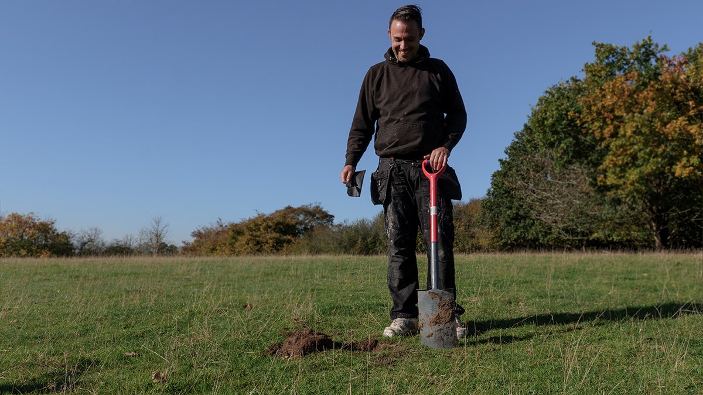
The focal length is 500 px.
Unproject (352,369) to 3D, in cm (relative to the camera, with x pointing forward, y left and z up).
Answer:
(303, -1, -105)

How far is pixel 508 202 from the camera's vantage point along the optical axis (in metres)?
33.1

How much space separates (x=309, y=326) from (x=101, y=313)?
8.01 feet

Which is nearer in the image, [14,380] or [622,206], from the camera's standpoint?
[14,380]

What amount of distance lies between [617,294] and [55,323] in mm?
7090

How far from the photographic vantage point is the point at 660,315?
5.03m

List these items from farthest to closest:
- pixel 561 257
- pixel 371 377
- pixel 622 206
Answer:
pixel 622 206
pixel 561 257
pixel 371 377

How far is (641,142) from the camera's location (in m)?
18.2

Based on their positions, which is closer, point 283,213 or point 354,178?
point 354,178

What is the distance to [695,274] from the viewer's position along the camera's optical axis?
401 inches

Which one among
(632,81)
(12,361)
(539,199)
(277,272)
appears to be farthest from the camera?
(539,199)

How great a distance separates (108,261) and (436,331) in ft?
46.1

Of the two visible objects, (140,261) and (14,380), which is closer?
(14,380)

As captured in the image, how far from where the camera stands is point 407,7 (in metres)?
3.95

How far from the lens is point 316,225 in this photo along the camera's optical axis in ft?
158

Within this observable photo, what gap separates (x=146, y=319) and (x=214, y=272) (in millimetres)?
5692

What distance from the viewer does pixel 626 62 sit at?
69.9ft

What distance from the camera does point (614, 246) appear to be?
33.8 m

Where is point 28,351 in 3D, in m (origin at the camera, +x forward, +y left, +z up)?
(3.83, 2.49, -1.19)

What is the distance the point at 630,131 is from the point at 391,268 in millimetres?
17373

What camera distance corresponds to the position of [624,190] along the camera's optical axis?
65.8ft

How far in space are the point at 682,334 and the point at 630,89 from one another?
17.5 m

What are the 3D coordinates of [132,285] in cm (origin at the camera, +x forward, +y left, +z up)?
(821, 362, -145)
